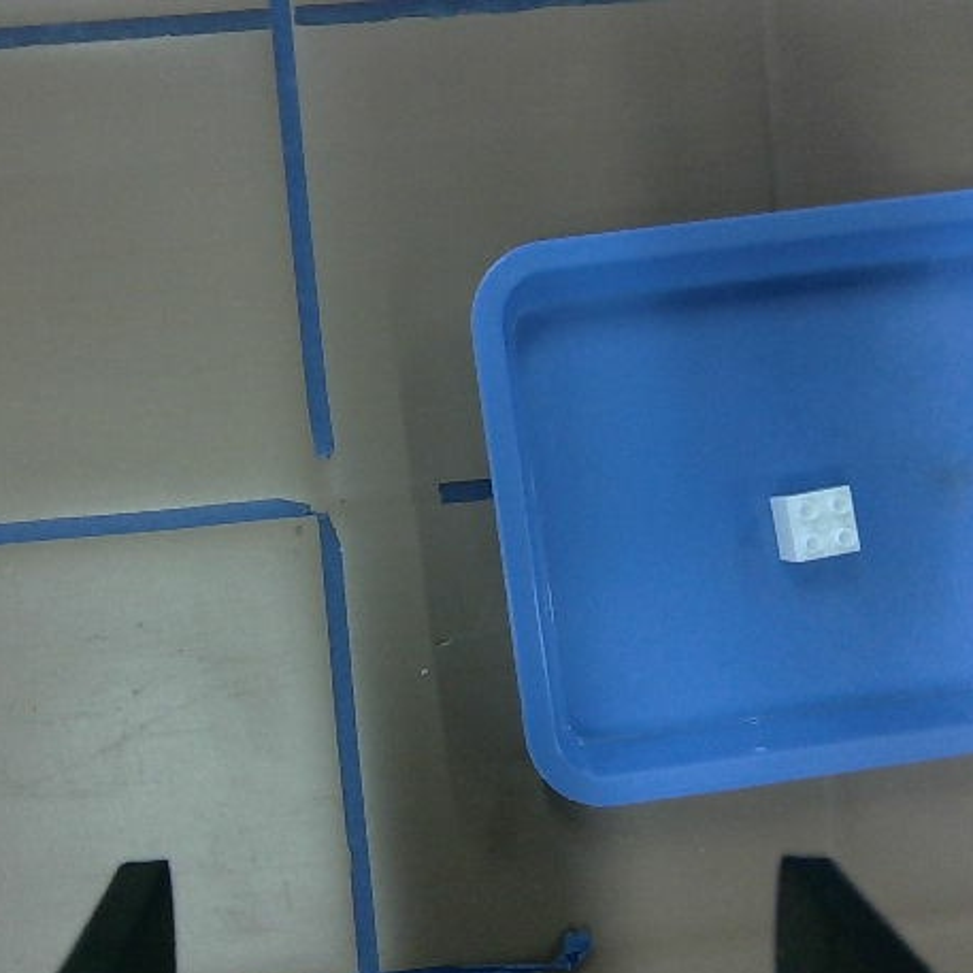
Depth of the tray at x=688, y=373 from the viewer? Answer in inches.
19 in
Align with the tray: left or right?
Right
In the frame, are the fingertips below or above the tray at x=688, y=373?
Below
